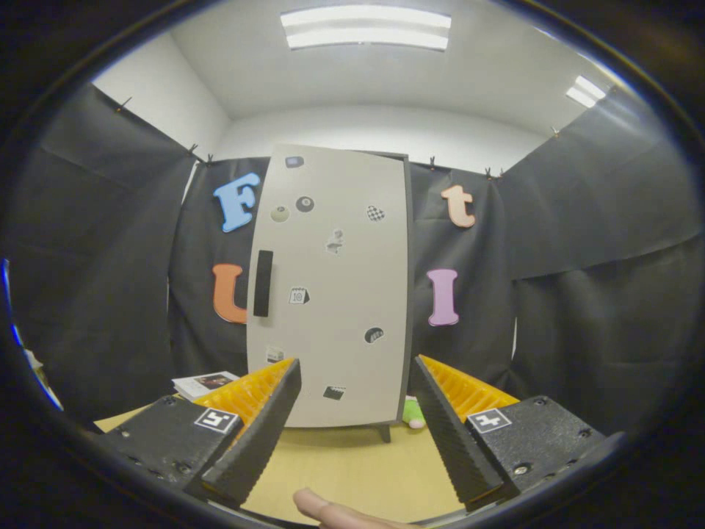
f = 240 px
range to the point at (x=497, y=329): 104.5 centimeters
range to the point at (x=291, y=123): 158.8 centimeters
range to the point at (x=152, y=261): 90.2 centimeters
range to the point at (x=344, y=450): 45.1 centimeters
